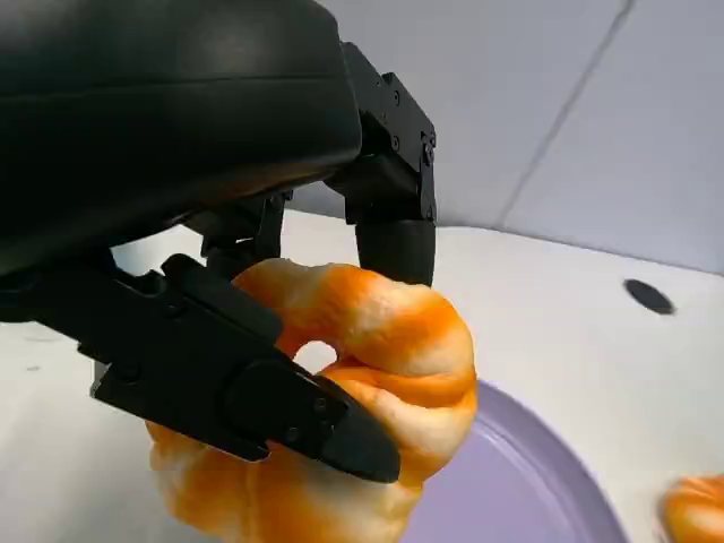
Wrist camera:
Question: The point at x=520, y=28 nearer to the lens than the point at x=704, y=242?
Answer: Yes

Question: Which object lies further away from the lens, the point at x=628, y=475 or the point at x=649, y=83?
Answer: The point at x=649, y=83

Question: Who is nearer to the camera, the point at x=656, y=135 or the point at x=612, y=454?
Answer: The point at x=612, y=454

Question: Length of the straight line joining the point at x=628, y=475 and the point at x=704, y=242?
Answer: 0.35m

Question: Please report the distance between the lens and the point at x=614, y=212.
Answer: 0.49m

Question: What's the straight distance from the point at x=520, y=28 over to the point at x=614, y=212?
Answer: 0.24m

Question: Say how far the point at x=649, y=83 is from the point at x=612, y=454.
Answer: 0.32m

